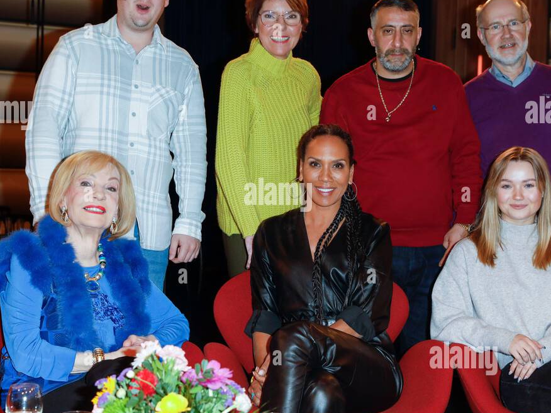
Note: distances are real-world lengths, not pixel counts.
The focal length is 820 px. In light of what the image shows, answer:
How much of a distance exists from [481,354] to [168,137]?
1380 mm

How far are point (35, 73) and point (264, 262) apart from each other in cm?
636

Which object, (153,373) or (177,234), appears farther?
(177,234)

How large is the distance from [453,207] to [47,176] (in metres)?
1.67

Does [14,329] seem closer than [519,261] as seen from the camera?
Yes

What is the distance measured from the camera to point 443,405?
2686 mm

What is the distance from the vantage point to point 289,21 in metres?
3.19

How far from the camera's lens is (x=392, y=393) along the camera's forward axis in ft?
8.96

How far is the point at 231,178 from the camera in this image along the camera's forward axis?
315cm

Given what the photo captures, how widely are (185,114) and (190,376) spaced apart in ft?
5.67

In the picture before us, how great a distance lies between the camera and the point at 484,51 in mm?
8530

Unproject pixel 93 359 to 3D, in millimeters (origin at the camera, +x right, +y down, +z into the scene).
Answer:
(-533, 447, 2405)

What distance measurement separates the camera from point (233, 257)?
325cm

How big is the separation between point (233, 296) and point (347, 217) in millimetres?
516

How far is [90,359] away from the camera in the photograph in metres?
2.40

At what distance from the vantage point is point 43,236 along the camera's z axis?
8.04 ft

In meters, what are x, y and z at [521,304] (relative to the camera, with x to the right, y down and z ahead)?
(0.86, 0.34, 2.86)

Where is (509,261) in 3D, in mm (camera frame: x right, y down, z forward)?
(824, 195, 2900)

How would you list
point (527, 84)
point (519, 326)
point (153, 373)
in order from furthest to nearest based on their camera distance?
point (527, 84)
point (519, 326)
point (153, 373)

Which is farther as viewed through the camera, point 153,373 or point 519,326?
point 519,326

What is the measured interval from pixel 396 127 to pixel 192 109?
2.63 feet

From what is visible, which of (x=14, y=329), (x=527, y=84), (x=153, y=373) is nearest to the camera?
(x=153, y=373)

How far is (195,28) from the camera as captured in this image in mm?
9251
